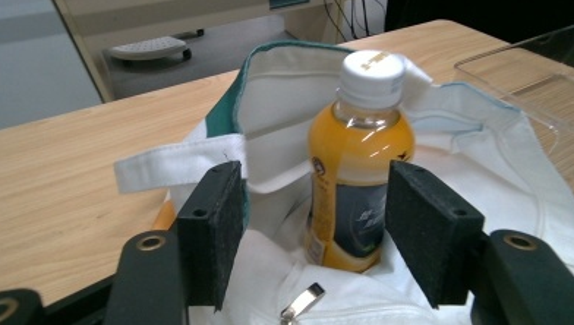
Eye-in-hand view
the bottle at (356, 160) or the spot at pixel (91, 227) farther away: The spot at pixel (91, 227).
the spot at pixel (561, 79) farther than the spot at pixel (543, 160) by: 218 millimeters.
depth to the spot at pixel (338, 296): 190 millimeters.
the spot at pixel (488, 43) farther than the spot at pixel (142, 176) by: 373 millimeters.
